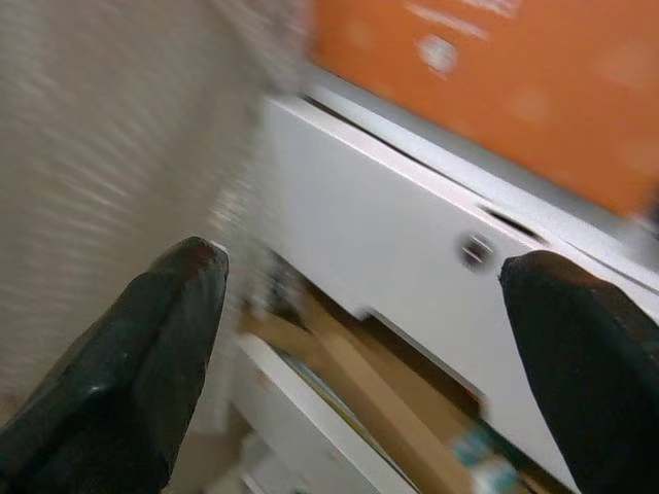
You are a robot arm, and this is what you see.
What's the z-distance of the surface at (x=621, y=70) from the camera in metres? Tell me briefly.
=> The depth at the surface at (x=621, y=70) is 0.185 m.
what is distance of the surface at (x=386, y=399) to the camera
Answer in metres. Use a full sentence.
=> The estimated depth of the surface at (x=386, y=399) from the camera is 0.422 m.
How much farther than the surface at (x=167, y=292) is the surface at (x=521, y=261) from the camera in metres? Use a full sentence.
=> The camera's distance to the surface at (x=521, y=261) is greater than its distance to the surface at (x=167, y=292) by 0.024 m.
